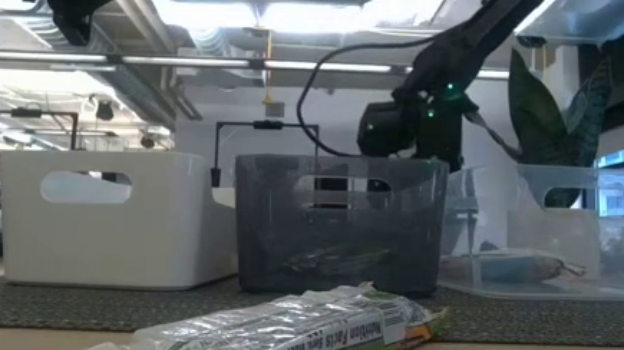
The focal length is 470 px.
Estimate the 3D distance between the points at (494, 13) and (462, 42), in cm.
4.6
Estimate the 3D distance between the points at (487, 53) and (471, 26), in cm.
4.0
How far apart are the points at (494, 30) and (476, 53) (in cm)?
3.1
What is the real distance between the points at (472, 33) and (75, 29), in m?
0.440
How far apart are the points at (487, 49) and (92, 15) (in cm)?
44.7
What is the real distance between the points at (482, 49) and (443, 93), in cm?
6.8
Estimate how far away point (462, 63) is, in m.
0.565
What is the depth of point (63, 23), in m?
0.420
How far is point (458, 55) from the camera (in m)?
0.571
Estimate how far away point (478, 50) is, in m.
0.568
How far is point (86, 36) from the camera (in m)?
0.443
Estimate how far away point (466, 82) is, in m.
0.601
